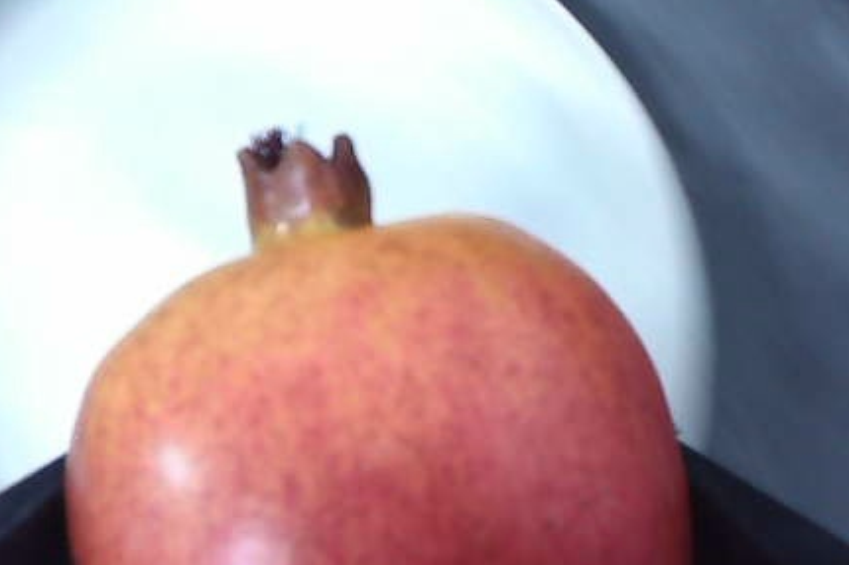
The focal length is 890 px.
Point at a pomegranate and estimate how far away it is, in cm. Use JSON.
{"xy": [379, 481], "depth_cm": 8.2}
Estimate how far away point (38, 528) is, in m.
0.10
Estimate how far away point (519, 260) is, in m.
0.10
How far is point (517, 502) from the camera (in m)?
0.08
